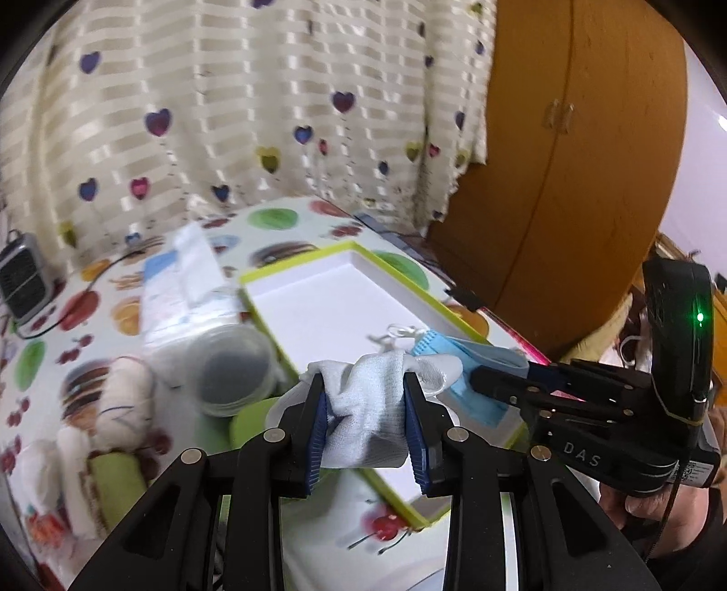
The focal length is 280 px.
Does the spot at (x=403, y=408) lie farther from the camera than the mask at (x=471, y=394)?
No.
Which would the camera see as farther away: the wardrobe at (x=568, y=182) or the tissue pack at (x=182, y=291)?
wardrobe
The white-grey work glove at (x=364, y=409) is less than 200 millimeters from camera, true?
Yes.
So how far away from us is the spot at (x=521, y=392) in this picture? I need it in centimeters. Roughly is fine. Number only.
14
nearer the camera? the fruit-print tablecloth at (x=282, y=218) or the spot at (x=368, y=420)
spot at (x=368, y=420)
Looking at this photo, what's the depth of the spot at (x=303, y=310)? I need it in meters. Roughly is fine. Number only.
0.29
